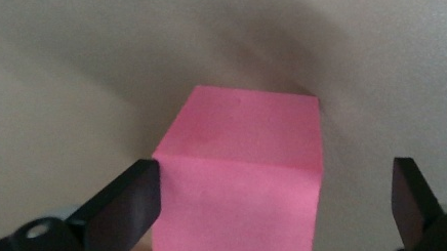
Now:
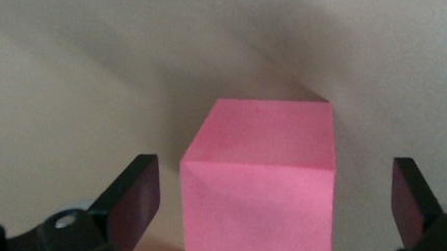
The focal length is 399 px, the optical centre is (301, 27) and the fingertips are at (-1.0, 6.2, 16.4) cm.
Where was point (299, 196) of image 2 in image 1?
[282, 196]
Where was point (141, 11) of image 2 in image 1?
out of view
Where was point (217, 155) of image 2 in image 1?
[194, 148]
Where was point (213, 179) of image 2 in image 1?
[188, 175]
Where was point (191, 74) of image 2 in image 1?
[161, 62]
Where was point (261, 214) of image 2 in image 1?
[240, 214]
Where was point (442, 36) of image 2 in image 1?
[427, 15]
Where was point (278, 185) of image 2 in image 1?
[260, 184]
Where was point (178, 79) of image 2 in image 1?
[148, 68]
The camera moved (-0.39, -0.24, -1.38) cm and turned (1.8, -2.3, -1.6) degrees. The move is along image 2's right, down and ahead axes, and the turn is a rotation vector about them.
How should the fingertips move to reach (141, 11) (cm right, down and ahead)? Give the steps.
Match in image 1: out of view, so can't triangulate
Depth by eye ≈ 20.2 cm
Right of the camera = (x - centre x) × depth / focal length = (141 - 301) × 20.2 / 399 = -8.1 cm
Down from the camera = (y - centre y) × depth / focal length = (11 - 27) × 20.2 / 399 = -0.8 cm
Offset = (right, down, depth) - fingertips = (-8.1, -0.8, 20.2) - (-1.0, 6.2, 16.4) = (-7.1, -7.0, 3.8) cm
Between the fingers? no
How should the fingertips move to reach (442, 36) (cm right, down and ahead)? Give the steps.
Match in image 1: (427, 15)
Lens distortion: small
With the camera's turn undone = (427, 15) rotated by (-1.8, 2.3, 1.6) degrees = (445, 31)
Parallax in y = 31 - 36 = -5 px, too small to triangulate
Depth by eye ≈ 19.4 cm
Right of the camera = (x - centre x) × depth / focal length = (442 - 301) × 19.4 / 399 = 6.9 cm
Down from the camera = (y - centre y) × depth / focal length = (36 - 27) × 19.4 / 399 = 0.4 cm
Offset = (right, down, depth) - fingertips = (6.9, 0.4, 19.4) - (-1.0, 6.2, 16.4) = (7.9, -5.8, 3.0) cm
Between the fingers? no
